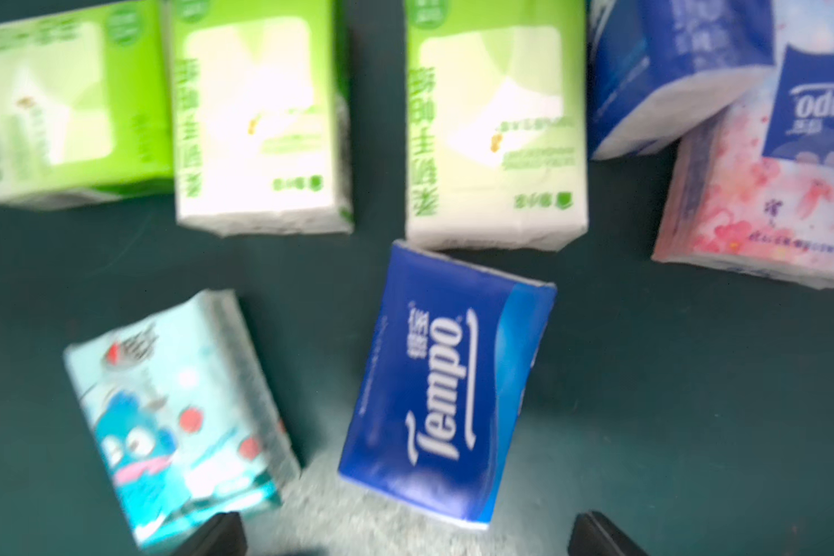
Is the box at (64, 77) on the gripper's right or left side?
left
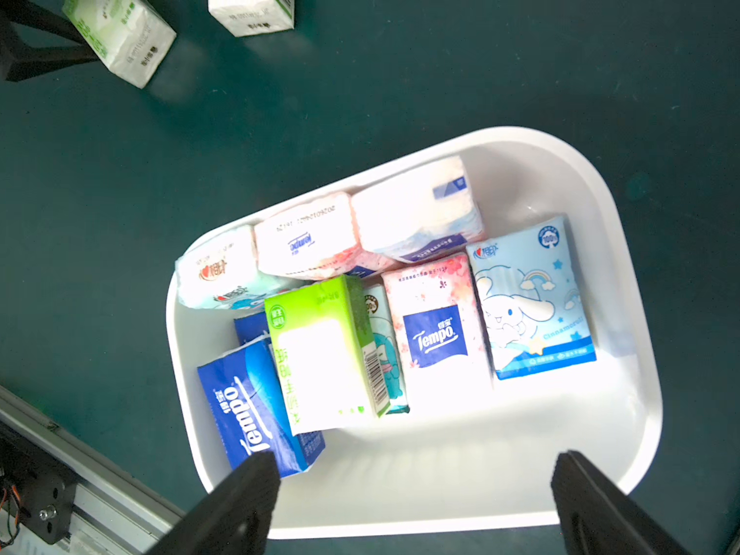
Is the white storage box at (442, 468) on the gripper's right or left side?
right
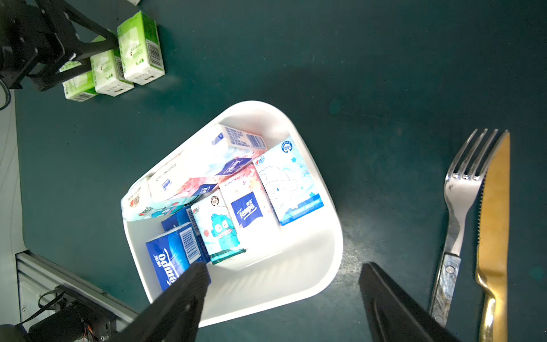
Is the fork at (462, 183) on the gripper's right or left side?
right
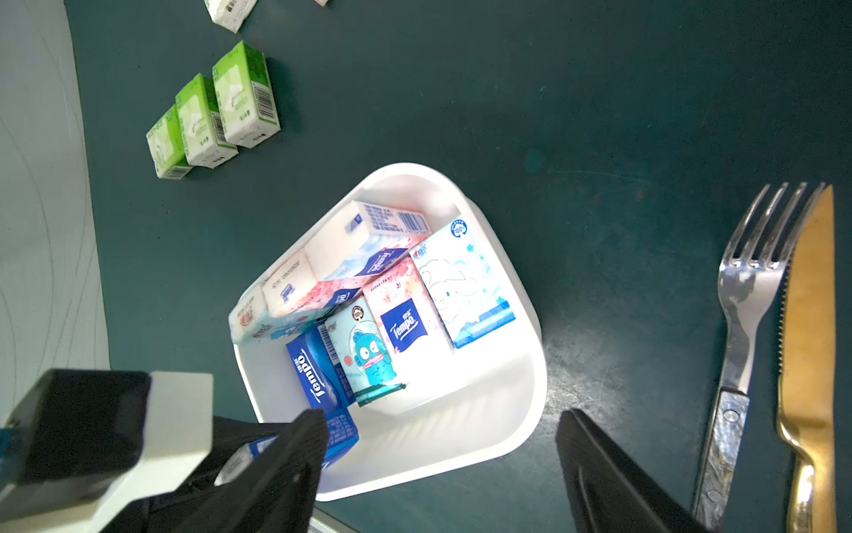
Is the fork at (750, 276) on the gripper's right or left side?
right
